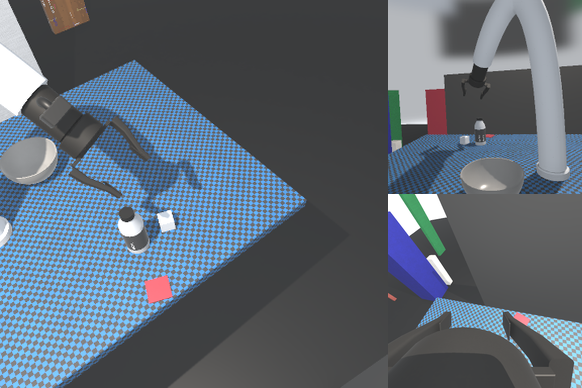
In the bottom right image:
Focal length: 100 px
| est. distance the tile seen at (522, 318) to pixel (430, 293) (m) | 1.415 |
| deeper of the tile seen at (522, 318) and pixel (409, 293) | pixel (409, 293) |
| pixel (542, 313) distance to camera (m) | 1.017 |
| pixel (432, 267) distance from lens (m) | 1.435 |
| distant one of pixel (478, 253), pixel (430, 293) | pixel (430, 293) |
